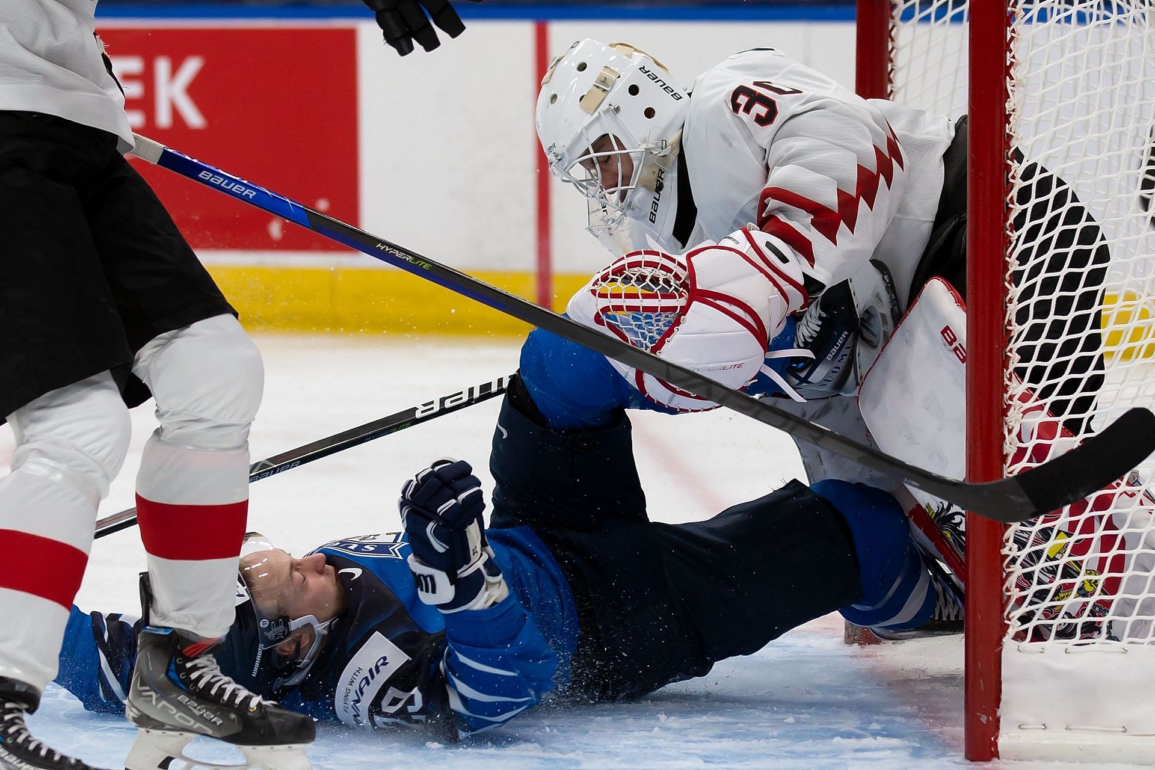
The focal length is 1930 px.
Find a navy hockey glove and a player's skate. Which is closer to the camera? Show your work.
Navy hockey glove: at (449, 538), depth ≈ 281.5 cm
Player's skate: at (941, 610), depth ≈ 339.0 cm
Comparison: 281.5 < 339.0
Answer: navy hockey glove
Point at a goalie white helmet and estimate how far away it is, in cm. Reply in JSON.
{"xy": [613, 132], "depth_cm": 324.9}
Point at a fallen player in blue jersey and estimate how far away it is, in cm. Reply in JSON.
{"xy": [535, 592], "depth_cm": 307.7}
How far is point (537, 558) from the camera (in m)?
3.149
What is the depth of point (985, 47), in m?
2.749
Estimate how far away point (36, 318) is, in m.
2.406
